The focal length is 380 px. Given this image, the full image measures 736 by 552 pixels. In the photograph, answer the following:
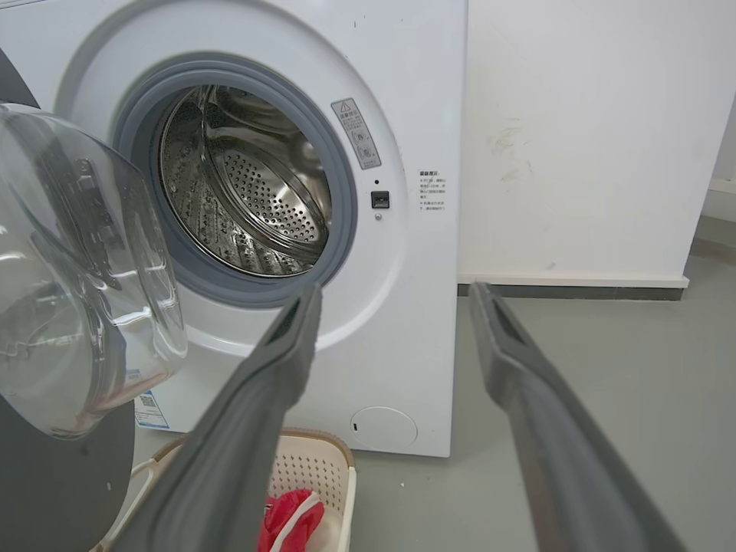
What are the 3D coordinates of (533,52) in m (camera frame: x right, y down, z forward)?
(0.373, -0.505, 0.830)

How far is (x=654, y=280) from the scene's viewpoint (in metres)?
1.015

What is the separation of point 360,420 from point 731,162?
1.501 m

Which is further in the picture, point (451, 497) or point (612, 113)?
point (612, 113)

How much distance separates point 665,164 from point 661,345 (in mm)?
443

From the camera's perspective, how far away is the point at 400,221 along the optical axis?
0.473 metres

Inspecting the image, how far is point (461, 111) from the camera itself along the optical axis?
0.391 metres

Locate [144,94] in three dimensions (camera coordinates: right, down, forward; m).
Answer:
(-0.273, -0.222, 0.472)

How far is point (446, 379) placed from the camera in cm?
56.2

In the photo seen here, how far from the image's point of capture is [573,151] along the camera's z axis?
2.989ft

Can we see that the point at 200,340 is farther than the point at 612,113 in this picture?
No

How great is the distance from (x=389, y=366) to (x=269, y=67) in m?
0.419

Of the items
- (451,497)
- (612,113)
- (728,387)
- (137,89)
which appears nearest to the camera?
(137,89)

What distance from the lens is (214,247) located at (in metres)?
0.696

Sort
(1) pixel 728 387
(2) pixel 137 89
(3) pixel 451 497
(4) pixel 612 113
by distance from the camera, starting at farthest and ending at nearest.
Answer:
(4) pixel 612 113, (1) pixel 728 387, (3) pixel 451 497, (2) pixel 137 89

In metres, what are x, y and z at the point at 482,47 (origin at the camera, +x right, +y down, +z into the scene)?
(0.260, -0.522, 0.846)

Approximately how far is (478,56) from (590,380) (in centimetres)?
77.3

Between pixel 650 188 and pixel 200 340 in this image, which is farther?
pixel 650 188

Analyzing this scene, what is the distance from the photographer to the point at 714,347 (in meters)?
0.849

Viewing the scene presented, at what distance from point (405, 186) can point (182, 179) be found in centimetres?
43.6

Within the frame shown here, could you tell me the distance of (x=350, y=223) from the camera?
49.3cm

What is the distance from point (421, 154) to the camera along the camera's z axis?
0.418 meters

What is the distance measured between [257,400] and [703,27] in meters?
1.134
